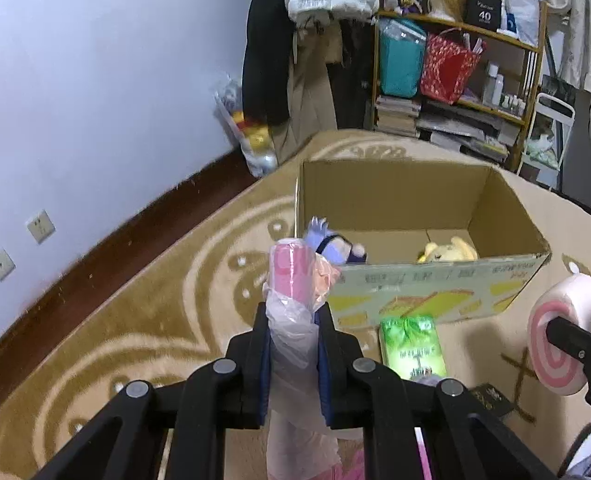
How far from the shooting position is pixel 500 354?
9.23 inches

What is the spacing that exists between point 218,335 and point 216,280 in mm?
74

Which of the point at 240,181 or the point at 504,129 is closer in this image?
the point at 504,129

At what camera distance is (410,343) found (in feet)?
0.75

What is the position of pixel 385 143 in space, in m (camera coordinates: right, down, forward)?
(0.203, -0.217, 0.599)

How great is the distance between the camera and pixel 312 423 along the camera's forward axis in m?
0.10

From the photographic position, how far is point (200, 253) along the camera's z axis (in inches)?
14.54

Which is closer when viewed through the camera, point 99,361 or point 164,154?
point 99,361

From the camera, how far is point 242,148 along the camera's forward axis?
1256 mm

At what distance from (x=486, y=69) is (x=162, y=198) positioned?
4.798 ft

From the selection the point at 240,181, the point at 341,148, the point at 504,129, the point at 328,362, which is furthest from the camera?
the point at 240,181

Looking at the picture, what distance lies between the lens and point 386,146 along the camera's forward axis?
23.04 inches

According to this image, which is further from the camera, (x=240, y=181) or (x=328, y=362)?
(x=240, y=181)

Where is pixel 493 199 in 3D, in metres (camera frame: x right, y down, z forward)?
(0.241, -0.048, 0.286)

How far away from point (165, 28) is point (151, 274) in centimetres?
96.2

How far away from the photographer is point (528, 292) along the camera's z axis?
281 millimetres

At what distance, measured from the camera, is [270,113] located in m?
1.07

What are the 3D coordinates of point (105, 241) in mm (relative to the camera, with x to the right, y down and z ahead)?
(-721, 7, 920)

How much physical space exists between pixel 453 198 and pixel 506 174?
33.5 cm

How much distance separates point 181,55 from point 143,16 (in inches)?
9.41

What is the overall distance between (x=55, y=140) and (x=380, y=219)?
949mm

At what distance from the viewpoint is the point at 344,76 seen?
108.7 centimetres

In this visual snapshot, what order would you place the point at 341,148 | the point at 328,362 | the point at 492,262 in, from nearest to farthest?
the point at 328,362 < the point at 492,262 < the point at 341,148
